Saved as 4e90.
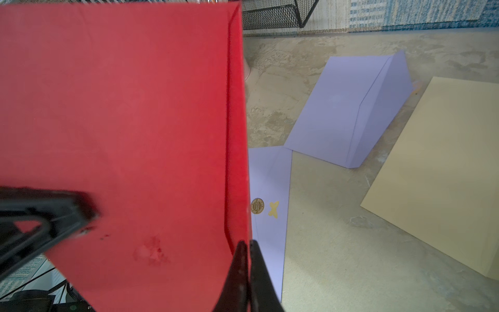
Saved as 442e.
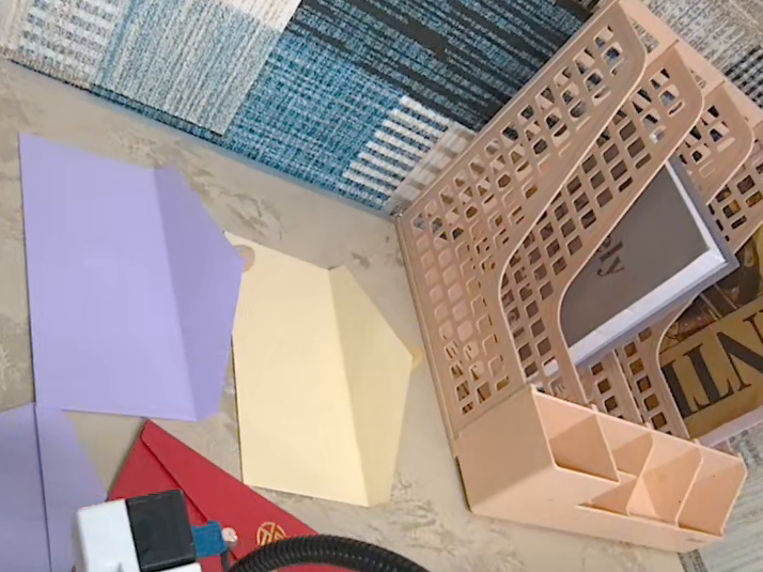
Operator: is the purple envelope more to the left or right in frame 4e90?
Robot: Right
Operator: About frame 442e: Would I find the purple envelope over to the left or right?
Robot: Left
